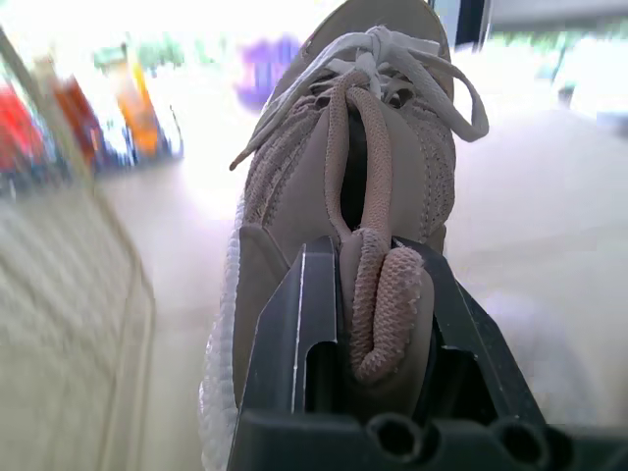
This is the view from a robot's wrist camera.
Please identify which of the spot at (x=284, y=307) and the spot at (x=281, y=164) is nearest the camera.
The spot at (x=284, y=307) is the nearer one.
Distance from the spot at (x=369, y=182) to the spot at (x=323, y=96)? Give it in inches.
~1.7 inches
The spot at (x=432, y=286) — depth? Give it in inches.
I'd say 2.6 inches.
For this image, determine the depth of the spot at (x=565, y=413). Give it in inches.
Close to 8.0 inches.
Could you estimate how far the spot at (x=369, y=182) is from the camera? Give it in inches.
That's 3.7 inches.
